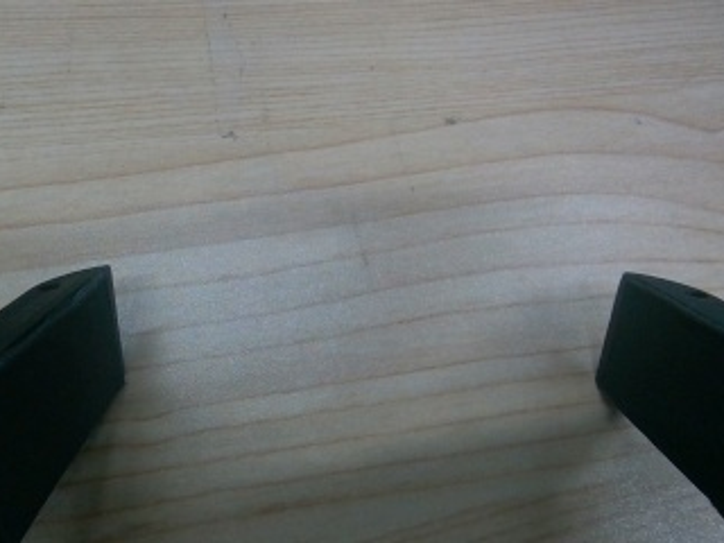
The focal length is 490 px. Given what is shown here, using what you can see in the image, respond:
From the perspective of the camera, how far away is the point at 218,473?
9.1 centimetres

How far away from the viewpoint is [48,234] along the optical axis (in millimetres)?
108

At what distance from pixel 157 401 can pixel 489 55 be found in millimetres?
126

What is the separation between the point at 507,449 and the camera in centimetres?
9.8

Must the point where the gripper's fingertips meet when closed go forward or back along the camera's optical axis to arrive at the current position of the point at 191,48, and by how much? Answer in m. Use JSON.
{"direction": "forward", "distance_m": 0.023}

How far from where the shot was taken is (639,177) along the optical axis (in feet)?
0.42

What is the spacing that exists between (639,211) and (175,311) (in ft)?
0.37

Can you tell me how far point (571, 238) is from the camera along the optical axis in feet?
0.39

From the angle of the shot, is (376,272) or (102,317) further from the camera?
(376,272)

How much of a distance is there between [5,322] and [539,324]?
3.91 inches

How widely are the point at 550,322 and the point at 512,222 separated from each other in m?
0.03

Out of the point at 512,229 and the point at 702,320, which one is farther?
the point at 512,229

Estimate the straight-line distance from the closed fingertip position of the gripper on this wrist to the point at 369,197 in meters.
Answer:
0.02

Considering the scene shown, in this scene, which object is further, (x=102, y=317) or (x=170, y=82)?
(x=170, y=82)

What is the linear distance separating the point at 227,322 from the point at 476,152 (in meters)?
0.07

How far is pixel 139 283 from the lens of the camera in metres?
0.10

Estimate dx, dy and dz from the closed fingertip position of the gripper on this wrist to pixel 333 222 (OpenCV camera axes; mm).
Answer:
(-6, -13, 4)

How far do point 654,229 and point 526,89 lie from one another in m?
0.05

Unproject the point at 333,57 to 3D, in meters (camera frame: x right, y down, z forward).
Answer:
(-0.008, -0.060, 0.138)

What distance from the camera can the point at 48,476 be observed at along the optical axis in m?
0.06

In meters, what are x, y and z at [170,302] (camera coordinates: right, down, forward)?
(-0.042, 0.007, 0.104)

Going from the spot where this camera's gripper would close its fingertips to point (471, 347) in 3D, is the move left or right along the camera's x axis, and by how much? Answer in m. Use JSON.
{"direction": "right", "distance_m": 0.024}

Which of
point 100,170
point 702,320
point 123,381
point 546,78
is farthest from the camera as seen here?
point 546,78

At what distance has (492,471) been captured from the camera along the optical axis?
96 mm

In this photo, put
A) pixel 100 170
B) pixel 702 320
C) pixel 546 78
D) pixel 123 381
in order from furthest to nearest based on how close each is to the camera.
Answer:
pixel 546 78 → pixel 100 170 → pixel 123 381 → pixel 702 320

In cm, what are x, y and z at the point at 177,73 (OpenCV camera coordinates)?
(-5.1, -5.5, 13.1)

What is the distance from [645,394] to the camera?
0.08 meters
